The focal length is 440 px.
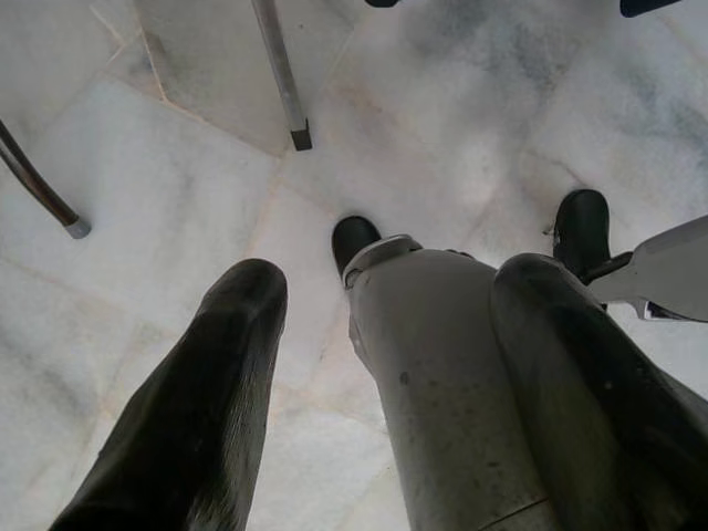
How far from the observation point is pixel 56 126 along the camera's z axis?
1.854 ft

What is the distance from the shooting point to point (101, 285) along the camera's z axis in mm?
597

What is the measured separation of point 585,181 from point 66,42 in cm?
69.6

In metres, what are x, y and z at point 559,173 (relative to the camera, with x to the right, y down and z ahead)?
(0.273, -0.127, 0.587)

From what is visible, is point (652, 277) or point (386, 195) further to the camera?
point (386, 195)

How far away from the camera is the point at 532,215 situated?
59.5 centimetres

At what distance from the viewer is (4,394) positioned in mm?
617

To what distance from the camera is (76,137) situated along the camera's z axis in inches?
22.35

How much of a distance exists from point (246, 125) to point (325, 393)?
1.243ft

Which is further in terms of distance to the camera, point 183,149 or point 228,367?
point 183,149

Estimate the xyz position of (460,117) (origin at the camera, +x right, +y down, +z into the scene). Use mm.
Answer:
(139, -197, 576)

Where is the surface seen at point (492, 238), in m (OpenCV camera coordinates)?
(0.187, -0.040, 0.599)

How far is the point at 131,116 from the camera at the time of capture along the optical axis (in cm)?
56.5

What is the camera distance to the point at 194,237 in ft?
1.937

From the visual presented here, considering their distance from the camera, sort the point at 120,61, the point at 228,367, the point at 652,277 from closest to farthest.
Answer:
the point at 228,367 → the point at 652,277 → the point at 120,61

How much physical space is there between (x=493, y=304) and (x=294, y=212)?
1.675ft

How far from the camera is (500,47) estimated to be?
1.853 ft

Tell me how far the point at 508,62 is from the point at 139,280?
0.568m

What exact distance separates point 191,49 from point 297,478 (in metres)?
0.605

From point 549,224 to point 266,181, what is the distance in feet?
1.263

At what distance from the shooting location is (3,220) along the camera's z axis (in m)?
0.580

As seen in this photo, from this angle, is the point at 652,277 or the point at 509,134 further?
the point at 509,134

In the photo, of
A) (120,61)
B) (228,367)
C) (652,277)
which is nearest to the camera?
(228,367)
